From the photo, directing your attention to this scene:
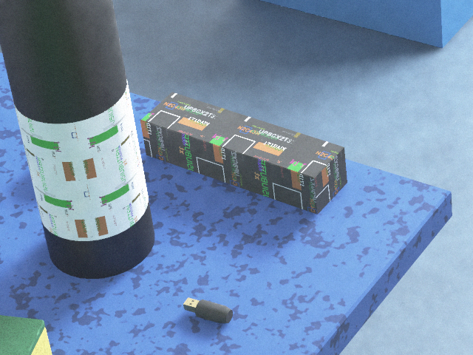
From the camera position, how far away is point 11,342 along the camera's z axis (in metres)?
1.248

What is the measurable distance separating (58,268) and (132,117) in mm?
148

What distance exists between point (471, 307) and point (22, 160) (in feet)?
3.009

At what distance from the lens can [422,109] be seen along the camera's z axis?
2.590 m

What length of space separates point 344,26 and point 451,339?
2.506 feet

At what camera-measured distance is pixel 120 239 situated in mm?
1336

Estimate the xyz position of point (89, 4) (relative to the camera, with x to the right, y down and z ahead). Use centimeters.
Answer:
(-10.6, -12.4, 121.8)

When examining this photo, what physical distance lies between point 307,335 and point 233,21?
161.1cm

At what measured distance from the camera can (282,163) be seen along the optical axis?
1.381m

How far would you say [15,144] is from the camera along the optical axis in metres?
1.508

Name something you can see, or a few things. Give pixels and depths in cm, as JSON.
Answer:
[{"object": "box", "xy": [245, 152], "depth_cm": 139.7}]

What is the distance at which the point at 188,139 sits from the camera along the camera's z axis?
4.679 feet

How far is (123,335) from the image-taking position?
1.298 m

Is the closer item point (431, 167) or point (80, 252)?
point (80, 252)

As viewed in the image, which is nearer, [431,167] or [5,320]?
[5,320]

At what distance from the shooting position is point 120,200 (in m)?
1.315

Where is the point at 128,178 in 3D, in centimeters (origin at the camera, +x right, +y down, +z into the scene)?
(-8.4, 0.1, 131.3)
